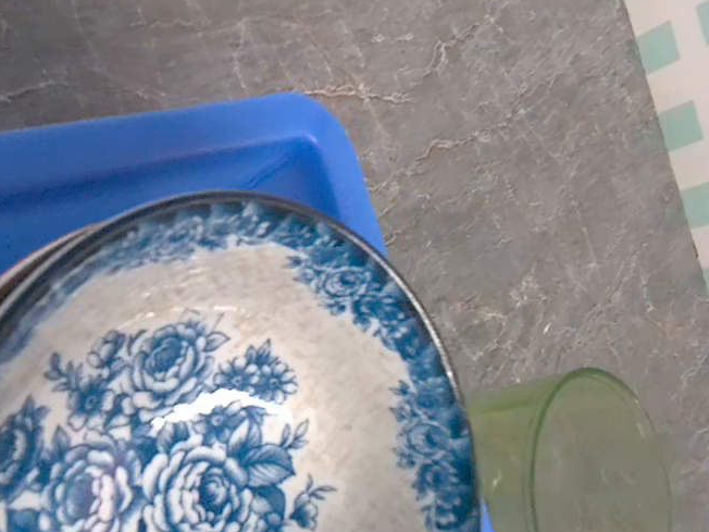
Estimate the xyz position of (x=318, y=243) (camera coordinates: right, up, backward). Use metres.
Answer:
(-0.007, 0.004, -0.146)

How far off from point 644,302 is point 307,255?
0.378m

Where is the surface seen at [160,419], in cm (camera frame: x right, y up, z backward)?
(-4.4, -3.3, -16.5)

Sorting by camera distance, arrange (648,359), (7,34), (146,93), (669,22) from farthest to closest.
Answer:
(669,22) → (648,359) → (146,93) → (7,34)

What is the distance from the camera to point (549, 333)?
40.3 centimetres

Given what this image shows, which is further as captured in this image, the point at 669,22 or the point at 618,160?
the point at 669,22

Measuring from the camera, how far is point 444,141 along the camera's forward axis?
1.246 feet

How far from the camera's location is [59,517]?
146 mm

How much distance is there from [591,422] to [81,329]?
0.184 meters

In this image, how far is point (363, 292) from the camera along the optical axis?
158 mm

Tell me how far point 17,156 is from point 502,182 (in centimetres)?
29.8

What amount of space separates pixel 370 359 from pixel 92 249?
7.6 centimetres

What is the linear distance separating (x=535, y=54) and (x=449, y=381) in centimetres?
33.0

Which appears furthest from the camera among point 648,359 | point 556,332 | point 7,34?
point 648,359

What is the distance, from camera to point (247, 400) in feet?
0.579

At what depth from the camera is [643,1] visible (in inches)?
22.85

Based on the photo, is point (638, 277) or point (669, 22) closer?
point (638, 277)

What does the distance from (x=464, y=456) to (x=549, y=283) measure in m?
0.262

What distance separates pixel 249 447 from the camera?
17.8 centimetres

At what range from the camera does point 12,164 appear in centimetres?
14.5

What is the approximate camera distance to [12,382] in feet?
0.423

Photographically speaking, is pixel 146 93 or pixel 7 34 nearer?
pixel 7 34

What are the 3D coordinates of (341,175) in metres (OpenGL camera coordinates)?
(-0.003, 0.023, -0.200)
